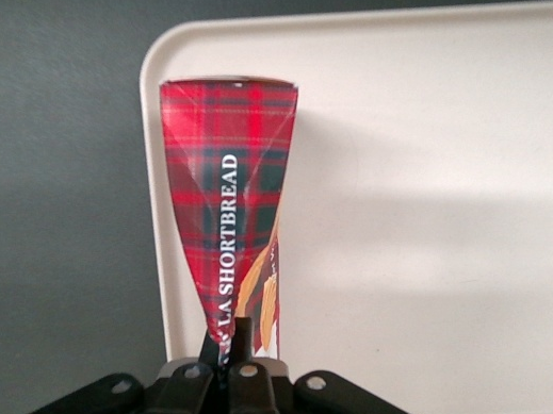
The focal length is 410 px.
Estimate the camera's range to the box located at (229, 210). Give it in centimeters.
11.9 centimeters
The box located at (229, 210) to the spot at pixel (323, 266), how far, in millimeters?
149 millimeters
